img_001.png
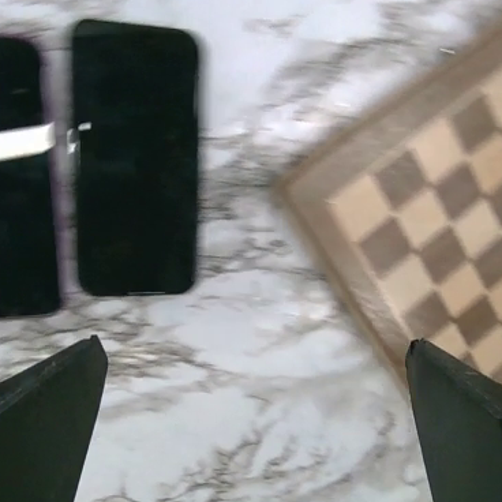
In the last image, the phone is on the left.
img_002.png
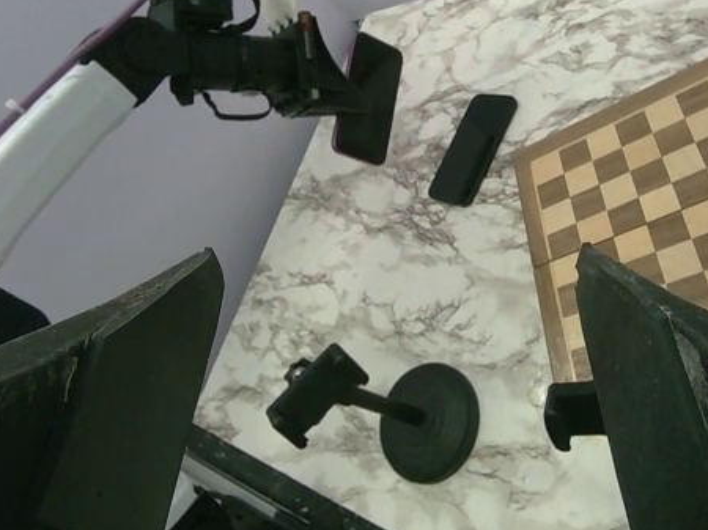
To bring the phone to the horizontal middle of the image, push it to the left.
